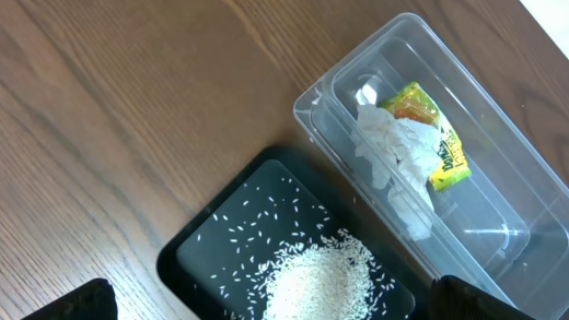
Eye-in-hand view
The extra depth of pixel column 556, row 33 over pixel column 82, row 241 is 14.7 centimeters.
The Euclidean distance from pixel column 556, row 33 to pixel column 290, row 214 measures 45.5 centimeters.
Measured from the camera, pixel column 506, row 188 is 45.6 centimeters away.
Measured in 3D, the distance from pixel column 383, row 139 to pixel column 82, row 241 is 34.4 centimeters.
